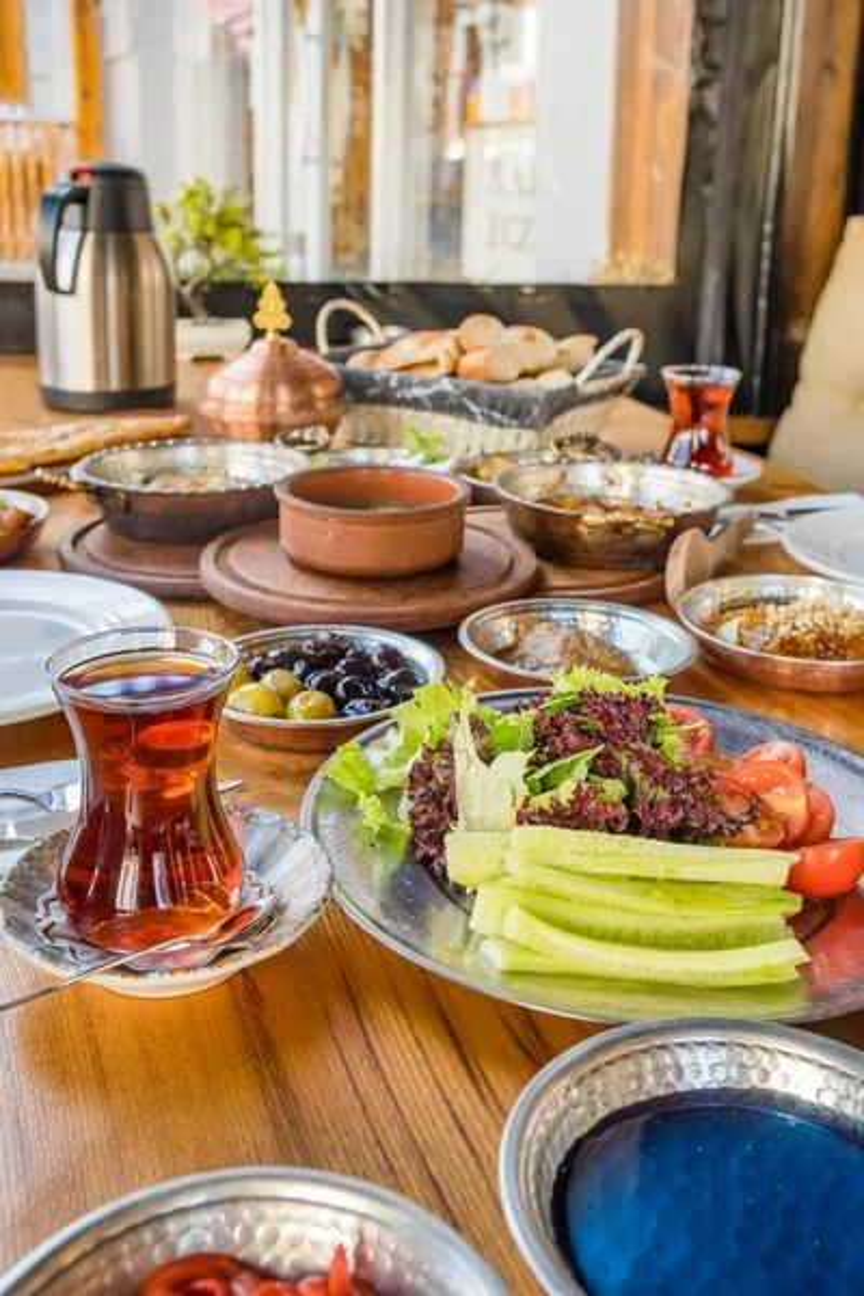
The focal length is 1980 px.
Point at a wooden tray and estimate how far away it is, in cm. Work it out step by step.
Position in the image: (366, 601)
Edge pixels: (201, 579), (534, 584)
Apparent span = √((534 - 201)² + (584 - 579)²) = 333 px
True span ≈ 22.9 cm
Depth = focal length · true span / apparent span = 1980 · 22.9 / 333 = 136.2 cm
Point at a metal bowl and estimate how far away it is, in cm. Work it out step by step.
Position in the image: (184, 502)
Edge pixels: (87, 493), (307, 467)
Apparent span = √((307 - 87)² + (493 - 467)²) = 222 px
True span ≈ 16.6 cm
Depth = focal length · true span / apparent span = 1980 · 16.6 / 222 = 148.1 cm
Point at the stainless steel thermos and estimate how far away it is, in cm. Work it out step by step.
Position in the image: (102, 294)
Edge pixels: (93, 163), (111, 409)
Apparent span = √((111 - 93)² + (409 - 163)²) = 247 px
True span ≈ 25.4 cm
Depth = focal length · true span / apparent span = 1980 · 25.4 / 247 = 203.6 cm
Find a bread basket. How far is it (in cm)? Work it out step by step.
Position in the image: (480, 402)
Edge pixels: (351, 398), (631, 389)
Apparent span = √((631 - 351)² + (398 - 389)²) = 280 px
True span ≈ 25.7 cm
Depth = focal length · true span / apparent span = 1980 · 25.7 / 280 = 181.7 cm
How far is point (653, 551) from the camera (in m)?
1.445
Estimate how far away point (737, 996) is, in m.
0.940
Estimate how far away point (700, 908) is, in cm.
96.3
